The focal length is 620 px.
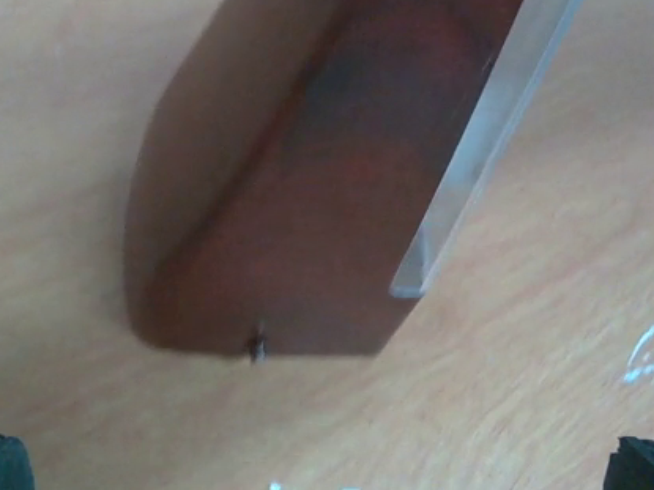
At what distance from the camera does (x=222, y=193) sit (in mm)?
157

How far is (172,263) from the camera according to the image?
0.188m

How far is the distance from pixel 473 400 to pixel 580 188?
141 mm

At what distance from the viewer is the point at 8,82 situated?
26.8cm

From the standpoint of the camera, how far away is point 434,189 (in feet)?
0.522

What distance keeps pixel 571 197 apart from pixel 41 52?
275 millimetres

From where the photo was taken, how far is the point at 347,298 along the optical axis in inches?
8.32

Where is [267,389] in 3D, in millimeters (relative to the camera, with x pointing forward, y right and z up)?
(249, -24, -59)

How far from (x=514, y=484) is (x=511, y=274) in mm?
98

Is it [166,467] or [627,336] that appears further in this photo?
[627,336]

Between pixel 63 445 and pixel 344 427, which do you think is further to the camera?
pixel 344 427

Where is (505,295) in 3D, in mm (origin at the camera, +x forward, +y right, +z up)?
(299, 86, -24)

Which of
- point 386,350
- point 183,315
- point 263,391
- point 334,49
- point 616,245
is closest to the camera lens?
point 334,49

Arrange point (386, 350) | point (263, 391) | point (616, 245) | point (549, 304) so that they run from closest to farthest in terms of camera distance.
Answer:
point (263, 391) → point (386, 350) → point (549, 304) → point (616, 245)

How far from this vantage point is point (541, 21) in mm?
117

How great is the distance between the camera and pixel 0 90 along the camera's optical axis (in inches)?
10.45

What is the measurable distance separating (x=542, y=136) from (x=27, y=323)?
277 mm

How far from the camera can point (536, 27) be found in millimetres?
118

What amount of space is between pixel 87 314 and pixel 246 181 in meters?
0.124

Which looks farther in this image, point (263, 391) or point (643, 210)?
point (643, 210)

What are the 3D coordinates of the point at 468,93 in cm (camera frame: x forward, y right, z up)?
(13.0, 3.0, 3.2)

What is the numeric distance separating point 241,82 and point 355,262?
0.066 m

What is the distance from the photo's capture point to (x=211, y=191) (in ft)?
0.531
